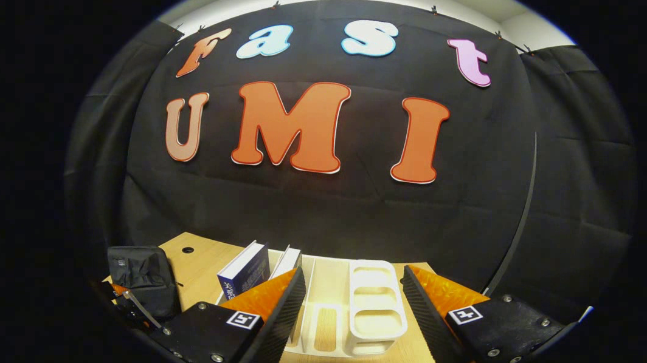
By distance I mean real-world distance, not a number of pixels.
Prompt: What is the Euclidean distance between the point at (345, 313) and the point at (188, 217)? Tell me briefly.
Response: It's about 72.7cm.

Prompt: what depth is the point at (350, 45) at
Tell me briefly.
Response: Looks like 47.7cm.

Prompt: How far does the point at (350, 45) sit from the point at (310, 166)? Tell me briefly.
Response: Roughly 46.1cm in a straight line.

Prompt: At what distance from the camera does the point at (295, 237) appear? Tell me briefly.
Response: Its depth is about 64.3cm.

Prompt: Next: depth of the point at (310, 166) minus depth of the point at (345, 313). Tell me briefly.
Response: It's 20.4cm farther away.

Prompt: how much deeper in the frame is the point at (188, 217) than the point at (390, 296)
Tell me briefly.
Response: The point at (188, 217) sits 39.5cm further back.

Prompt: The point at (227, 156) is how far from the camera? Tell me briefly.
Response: 60.2cm.

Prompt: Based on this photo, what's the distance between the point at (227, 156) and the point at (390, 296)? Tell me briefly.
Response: Roughly 63.6cm in a straight line.

